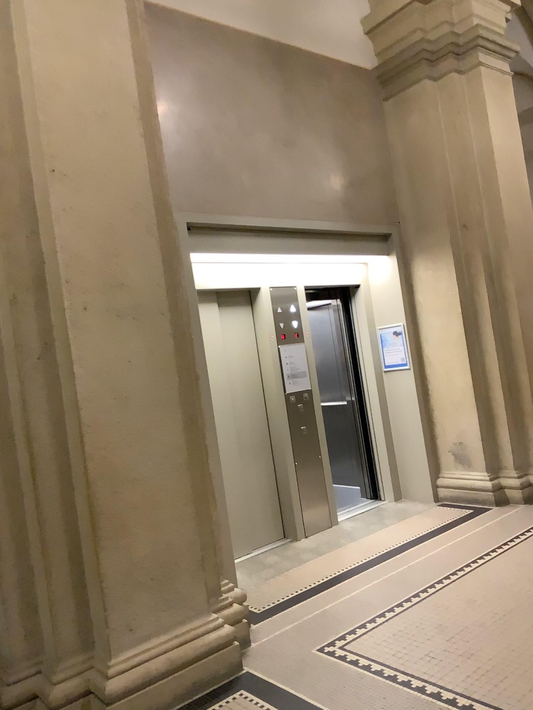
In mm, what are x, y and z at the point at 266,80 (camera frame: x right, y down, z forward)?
(11, -2237, 4938)

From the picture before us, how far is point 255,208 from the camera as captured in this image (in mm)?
4691

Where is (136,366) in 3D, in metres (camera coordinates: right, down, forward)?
(-0.64, 0.09, 2.93)

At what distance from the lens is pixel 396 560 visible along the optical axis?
13.7 ft

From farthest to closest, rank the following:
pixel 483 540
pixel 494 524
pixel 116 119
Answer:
pixel 494 524, pixel 483 540, pixel 116 119

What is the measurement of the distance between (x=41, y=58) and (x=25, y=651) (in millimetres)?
2834

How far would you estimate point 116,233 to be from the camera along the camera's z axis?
2.95 meters

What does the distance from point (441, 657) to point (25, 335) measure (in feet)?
8.30

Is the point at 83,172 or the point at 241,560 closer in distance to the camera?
the point at 83,172

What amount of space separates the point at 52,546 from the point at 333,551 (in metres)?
2.45

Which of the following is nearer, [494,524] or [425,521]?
[494,524]

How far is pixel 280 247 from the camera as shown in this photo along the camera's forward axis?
4898 mm

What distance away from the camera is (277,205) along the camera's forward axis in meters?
4.84

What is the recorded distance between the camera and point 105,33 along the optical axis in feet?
10.1

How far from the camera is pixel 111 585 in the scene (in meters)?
2.76

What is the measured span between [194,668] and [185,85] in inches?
150

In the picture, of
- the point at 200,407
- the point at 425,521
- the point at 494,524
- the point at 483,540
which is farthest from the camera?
the point at 425,521

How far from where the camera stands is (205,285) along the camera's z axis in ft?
15.0

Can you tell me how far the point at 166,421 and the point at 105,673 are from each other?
1.17m

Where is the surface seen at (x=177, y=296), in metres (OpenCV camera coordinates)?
(-0.49, -0.28, 3.29)

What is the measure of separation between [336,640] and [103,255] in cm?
233

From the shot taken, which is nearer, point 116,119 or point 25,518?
point 25,518

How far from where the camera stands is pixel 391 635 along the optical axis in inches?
122
